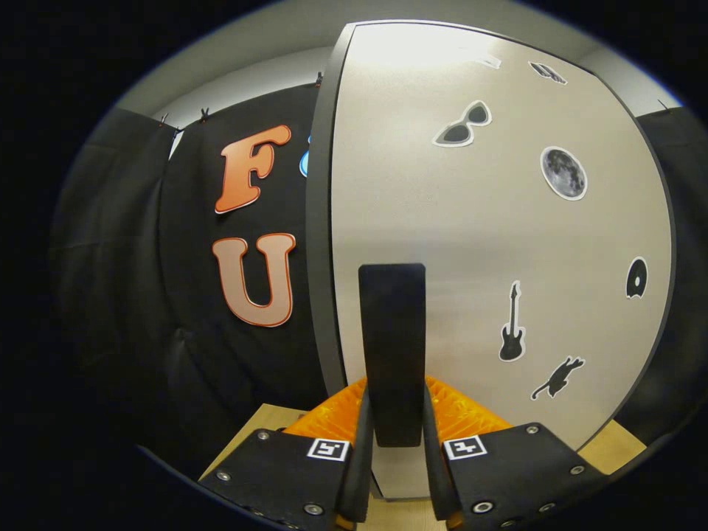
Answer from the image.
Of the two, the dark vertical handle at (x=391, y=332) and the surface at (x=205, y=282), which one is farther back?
the surface at (x=205, y=282)
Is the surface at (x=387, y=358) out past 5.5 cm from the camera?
yes
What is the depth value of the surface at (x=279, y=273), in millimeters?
~684 mm
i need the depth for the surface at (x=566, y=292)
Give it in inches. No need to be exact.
~5 in
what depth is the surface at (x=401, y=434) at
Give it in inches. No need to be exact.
~4 in
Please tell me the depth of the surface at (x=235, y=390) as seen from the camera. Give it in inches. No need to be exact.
~32 in
